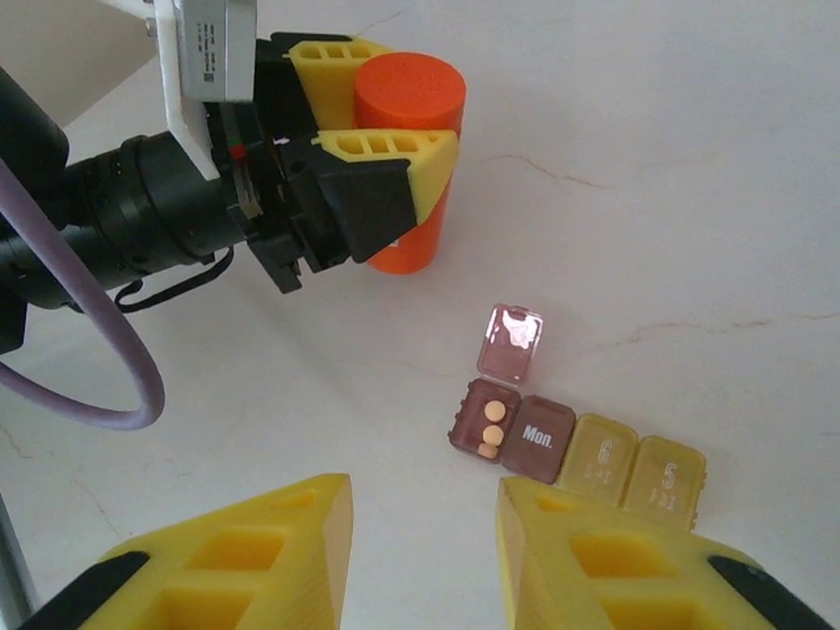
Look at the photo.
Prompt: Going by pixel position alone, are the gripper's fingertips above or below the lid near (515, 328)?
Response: Below.

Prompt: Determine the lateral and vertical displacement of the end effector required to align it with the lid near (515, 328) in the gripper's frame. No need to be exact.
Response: Right 5 cm; down 5 cm.

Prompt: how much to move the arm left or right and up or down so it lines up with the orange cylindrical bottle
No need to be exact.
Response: Left 1 cm; up 6 cm.

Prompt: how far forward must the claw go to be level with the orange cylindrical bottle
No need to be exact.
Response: 17 cm.

